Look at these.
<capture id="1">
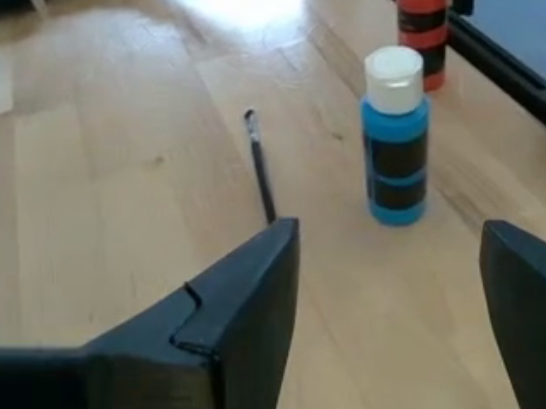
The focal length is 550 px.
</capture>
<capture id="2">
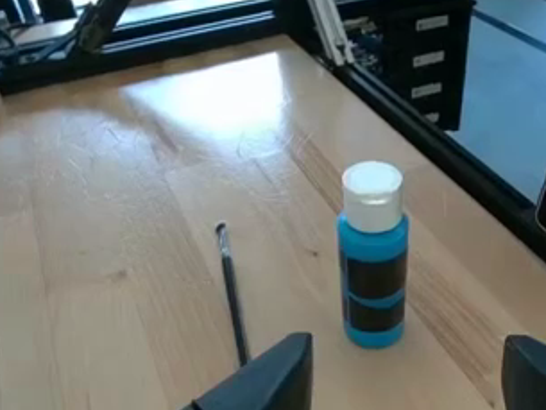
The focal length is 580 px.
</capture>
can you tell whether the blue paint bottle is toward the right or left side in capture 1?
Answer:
right
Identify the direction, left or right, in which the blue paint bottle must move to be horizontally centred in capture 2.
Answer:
left
